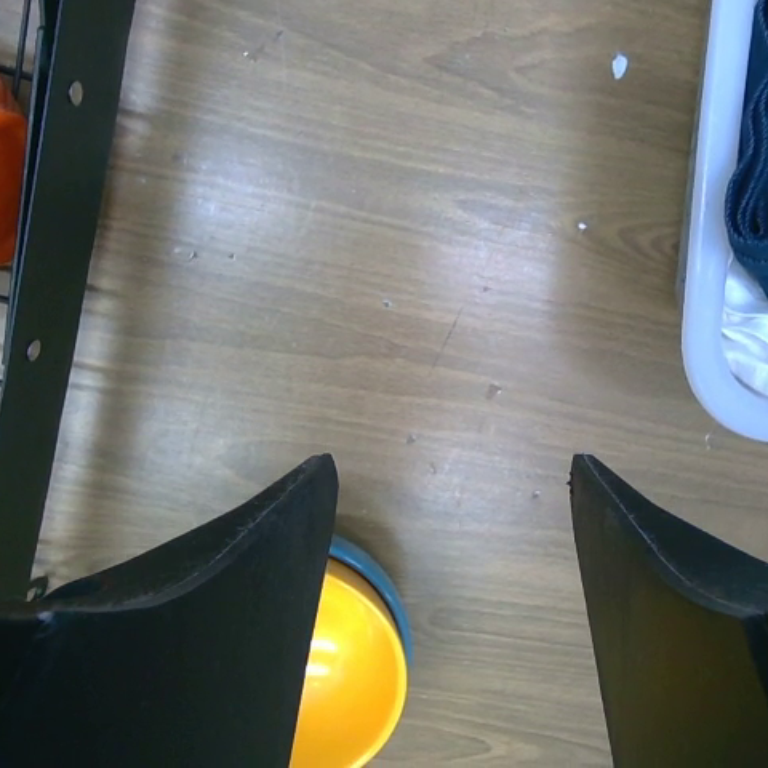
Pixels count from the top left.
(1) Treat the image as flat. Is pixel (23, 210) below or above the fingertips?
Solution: above
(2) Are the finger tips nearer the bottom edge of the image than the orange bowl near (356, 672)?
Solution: no
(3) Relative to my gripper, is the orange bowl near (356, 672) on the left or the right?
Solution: left
